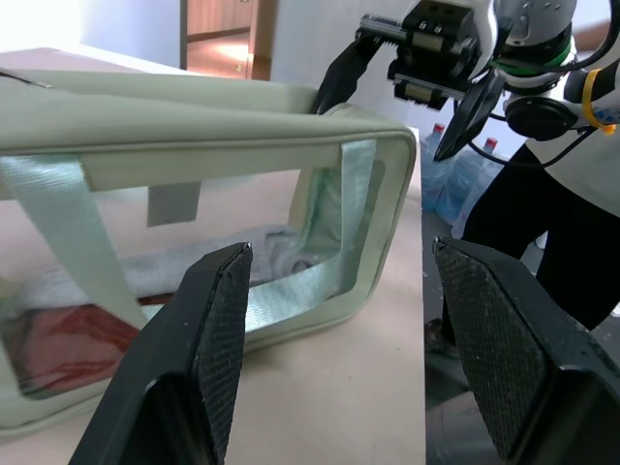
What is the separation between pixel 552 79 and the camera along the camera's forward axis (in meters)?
0.362

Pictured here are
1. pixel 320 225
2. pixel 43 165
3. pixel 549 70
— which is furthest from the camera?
pixel 549 70

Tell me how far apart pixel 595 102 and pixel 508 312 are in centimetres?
40.4

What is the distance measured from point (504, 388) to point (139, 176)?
0.142 meters

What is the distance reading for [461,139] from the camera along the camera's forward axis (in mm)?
241

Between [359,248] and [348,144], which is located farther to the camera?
[359,248]

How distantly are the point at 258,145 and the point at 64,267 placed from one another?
93mm

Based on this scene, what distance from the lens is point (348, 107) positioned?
248 mm

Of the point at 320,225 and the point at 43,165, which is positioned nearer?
the point at 43,165

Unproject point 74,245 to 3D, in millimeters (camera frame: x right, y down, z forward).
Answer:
(-93, 5, 147)

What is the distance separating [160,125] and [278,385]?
0.539 feet

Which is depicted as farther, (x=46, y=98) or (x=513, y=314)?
(x=46, y=98)

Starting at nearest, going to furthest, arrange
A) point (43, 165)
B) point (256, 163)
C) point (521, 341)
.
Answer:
point (521, 341)
point (43, 165)
point (256, 163)

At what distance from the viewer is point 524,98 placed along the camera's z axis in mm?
385

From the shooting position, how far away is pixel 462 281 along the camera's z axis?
85mm

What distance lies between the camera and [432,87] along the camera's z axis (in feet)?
0.875

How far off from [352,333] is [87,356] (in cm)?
16.9

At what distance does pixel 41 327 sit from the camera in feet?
0.635

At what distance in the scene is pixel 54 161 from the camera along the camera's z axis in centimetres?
13.2

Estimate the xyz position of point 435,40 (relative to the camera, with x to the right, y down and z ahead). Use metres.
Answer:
(0.078, -0.122, 0.240)

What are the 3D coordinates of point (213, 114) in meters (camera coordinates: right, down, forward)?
(-0.041, -0.049, 0.158)

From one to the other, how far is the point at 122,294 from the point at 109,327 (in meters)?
0.049

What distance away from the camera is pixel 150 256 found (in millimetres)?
238
